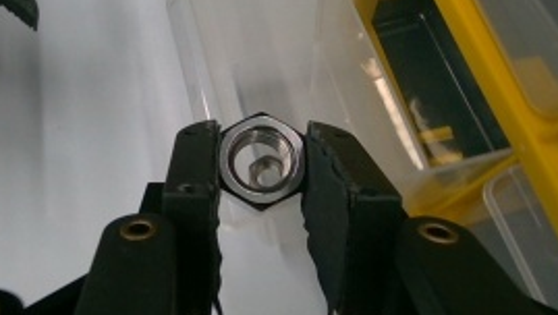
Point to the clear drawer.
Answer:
[276,32]

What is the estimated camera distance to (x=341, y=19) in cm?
21.4

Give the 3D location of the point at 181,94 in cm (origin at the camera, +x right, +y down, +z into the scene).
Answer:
(-6.6, -4.3, 29.6)

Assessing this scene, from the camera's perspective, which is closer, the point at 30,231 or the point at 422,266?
the point at 422,266

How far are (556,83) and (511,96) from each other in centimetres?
1.7

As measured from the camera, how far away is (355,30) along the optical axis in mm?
201

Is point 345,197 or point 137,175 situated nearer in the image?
point 345,197

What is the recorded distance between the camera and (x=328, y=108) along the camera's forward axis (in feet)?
0.969

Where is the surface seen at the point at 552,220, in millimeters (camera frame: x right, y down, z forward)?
(88, 20, 161)

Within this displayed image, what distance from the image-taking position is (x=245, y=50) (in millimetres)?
262

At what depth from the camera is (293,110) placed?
0.294 meters

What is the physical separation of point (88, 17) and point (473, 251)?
32.3 centimetres

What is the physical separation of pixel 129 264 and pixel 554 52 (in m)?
0.146

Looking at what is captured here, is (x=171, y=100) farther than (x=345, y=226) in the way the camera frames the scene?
Yes

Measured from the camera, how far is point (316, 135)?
3.87 inches

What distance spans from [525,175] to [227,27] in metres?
0.152

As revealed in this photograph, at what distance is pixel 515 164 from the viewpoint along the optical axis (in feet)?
0.568

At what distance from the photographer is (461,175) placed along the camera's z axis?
0.186 meters
